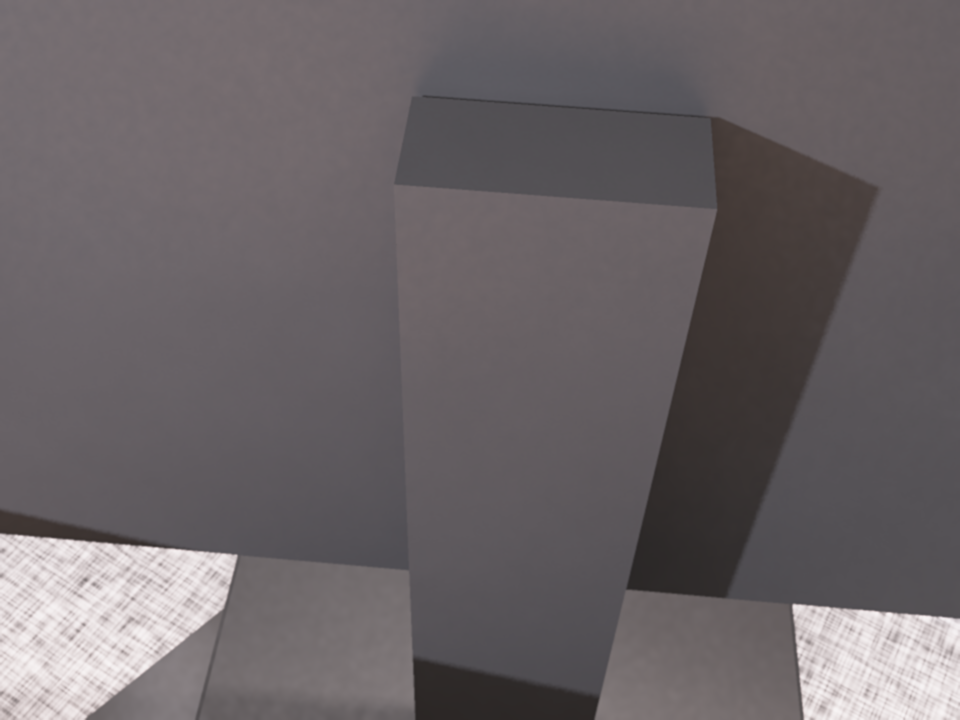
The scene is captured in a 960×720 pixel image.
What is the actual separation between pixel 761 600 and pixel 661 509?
56 mm

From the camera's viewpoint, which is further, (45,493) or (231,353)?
(45,493)

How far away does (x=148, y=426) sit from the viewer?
30.2 centimetres

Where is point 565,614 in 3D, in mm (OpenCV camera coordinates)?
(22, 67, 304)

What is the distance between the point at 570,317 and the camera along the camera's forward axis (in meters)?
0.219

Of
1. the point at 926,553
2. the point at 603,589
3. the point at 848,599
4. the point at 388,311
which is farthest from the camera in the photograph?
the point at 848,599

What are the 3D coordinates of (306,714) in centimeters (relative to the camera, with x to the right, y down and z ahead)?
(-6.2, 12.8, 41.7)

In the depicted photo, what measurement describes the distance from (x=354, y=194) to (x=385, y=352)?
0.159 feet

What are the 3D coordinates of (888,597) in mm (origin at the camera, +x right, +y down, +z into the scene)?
(118, 69, 334)

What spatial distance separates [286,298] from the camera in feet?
0.855

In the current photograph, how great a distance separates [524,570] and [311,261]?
0.315ft

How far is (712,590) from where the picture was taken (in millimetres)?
340

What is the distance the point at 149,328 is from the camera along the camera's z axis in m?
0.272

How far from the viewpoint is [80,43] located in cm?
21.3

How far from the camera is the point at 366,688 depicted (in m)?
0.424

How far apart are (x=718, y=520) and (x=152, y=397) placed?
0.152 m

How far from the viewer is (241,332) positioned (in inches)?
10.66

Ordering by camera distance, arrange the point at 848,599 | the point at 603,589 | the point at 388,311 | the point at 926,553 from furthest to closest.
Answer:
the point at 848,599 > the point at 926,553 > the point at 603,589 > the point at 388,311

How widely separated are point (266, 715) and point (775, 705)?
18.5 cm

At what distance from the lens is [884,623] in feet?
1.506

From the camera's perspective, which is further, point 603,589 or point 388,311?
point 603,589

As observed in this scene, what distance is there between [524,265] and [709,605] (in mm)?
278
